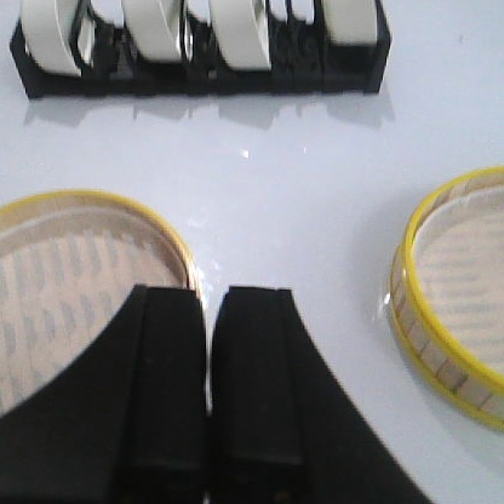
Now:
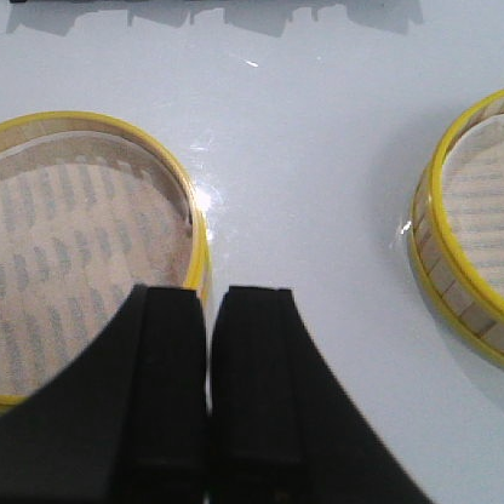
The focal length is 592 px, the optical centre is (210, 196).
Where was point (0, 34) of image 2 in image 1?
[19, 125]
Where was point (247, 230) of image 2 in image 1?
hidden
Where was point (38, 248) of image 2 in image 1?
[46, 312]
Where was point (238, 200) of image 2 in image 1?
[231, 271]
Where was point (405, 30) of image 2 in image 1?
[378, 125]
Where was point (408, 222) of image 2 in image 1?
[388, 292]
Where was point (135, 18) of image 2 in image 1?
[139, 113]
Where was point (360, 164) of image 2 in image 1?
[342, 239]
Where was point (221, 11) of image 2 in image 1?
[216, 107]
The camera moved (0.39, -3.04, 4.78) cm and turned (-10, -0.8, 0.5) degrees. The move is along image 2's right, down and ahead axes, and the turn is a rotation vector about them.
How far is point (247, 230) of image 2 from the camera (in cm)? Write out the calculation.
In image 1: hidden, so can't triangulate
Estimated depth ≈ 48.1 cm
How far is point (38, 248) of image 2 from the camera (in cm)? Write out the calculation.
In image 1: (46, 312)
Lens distortion: small
Corrected for the turn = (46, 312) rotated by (10, 0.8, -0.5) degrees = (58, 208)
Disparity in y = 208 - 248 = -40 px
Pixels from centre = 208 - 196 = 12 px
Depth = (focal length · move down - pixels from centre · move ahead) / disparity = (592 · (-3.04) - 12 · 4.78) / (-40) = (-1799.68 - 57.36) / (-40) = -1857.04 / (-40) = 46.4 cm
